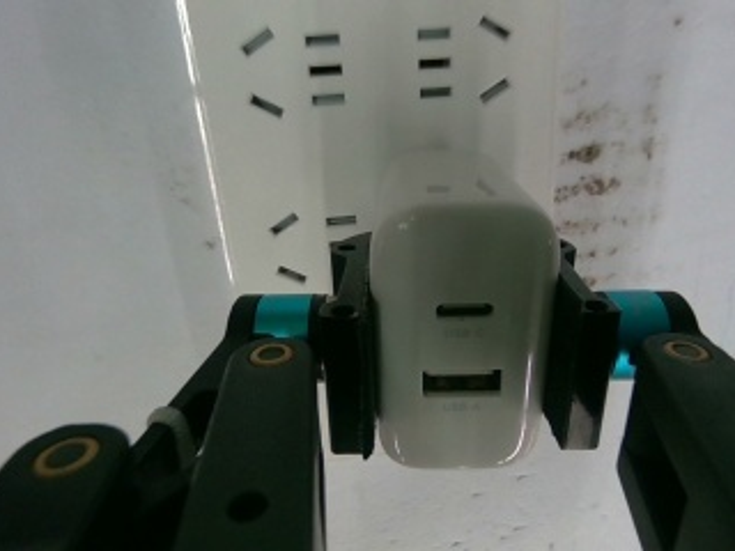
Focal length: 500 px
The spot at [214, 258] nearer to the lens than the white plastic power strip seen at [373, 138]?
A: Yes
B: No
B: No

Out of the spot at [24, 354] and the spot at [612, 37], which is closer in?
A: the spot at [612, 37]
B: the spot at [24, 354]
A: the spot at [612, 37]

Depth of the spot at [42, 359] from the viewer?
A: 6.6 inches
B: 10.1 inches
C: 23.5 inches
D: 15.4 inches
A: 6.6 inches

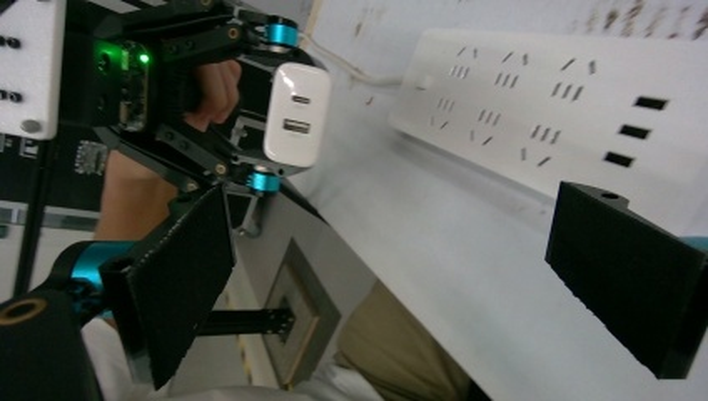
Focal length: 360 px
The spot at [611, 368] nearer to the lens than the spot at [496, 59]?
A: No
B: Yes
B: Yes

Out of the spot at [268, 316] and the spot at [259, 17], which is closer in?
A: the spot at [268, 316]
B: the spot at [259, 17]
B: the spot at [259, 17]

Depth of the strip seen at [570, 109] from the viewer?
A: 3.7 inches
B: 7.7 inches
B: 7.7 inches

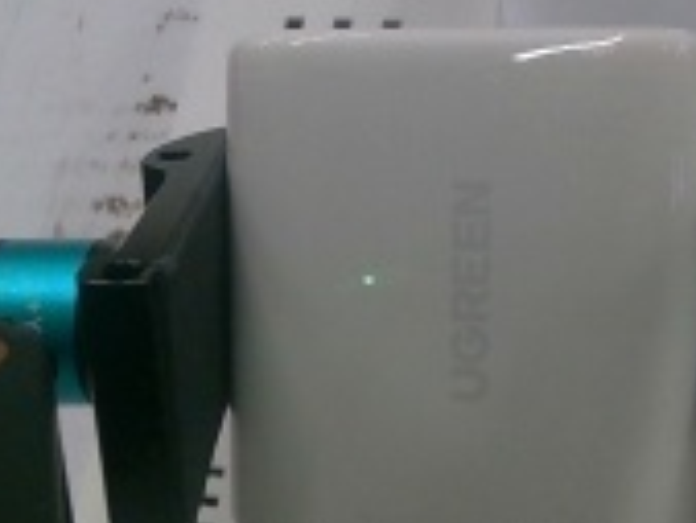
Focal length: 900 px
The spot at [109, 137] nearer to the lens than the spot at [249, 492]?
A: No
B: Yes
A: No

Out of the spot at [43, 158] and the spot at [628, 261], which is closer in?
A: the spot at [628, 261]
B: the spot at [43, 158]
A: the spot at [628, 261]

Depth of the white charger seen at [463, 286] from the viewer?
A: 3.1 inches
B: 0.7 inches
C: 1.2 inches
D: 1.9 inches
A: 3.1 inches

